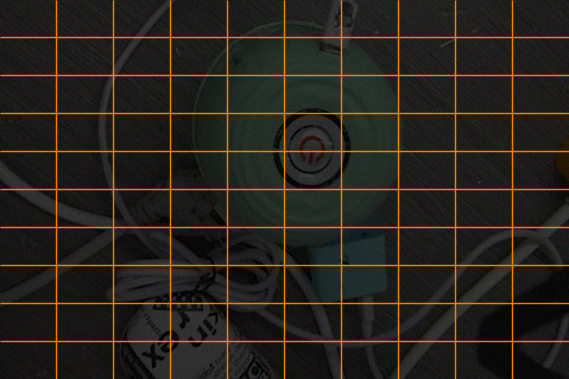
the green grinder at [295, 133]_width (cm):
8.1
